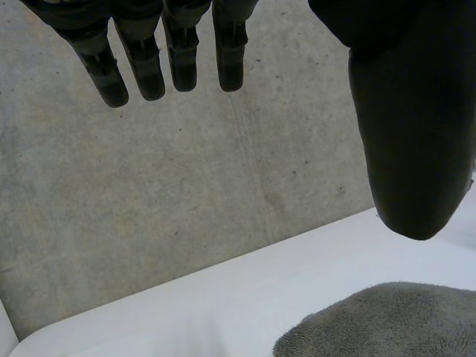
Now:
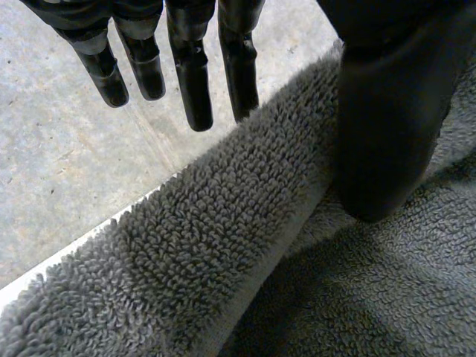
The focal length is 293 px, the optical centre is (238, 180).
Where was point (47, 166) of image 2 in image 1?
[179, 213]
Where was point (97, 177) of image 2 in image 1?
[212, 230]
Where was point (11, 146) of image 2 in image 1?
[160, 192]
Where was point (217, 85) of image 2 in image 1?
[328, 175]
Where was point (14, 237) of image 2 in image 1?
[139, 262]
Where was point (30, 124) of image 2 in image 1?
[178, 178]
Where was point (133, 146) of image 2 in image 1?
[246, 212]
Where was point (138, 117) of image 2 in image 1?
[257, 189]
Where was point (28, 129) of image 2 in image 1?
[176, 181]
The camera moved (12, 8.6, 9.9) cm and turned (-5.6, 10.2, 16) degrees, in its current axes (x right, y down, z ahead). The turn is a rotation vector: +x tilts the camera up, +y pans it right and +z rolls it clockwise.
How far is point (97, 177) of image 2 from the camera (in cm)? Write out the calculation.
Match in image 1: (212, 230)
Lens distortion: small
With the camera's turn undone = (212, 230) rotated by (5.6, -10.2, -16) degrees = (171, 215)
Disparity in x = 171 - 97 = 74 px
Pixels from centre = 171 - 238 = -67 px
Depth = (focal length * move right - pixels from centre * move ahead) / disparity = (293 * 12 - (-67) * 9.9) / 74 = (3516 - (-663.3)) / 74 = 4179.3 / 74 = 56.5 cm
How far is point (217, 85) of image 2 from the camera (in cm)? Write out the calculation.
Match in image 1: (328, 175)
Lens distortion: small
With the camera's turn undone = (328, 175) rotated by (5.6, -10.2, -16) degrees = (266, 130)
Disparity in x = 266 - 217 = 49 px
Pixels from centre = 266 - 238 = 28 px
Depth = (focal length * move right - pixels from centre * move ahead) / disparity = (293 * 12 - 28 * 9.9) / 49 = (3516 - 277.2) / 49 = 3238.8 / 49 = 66.1 cm
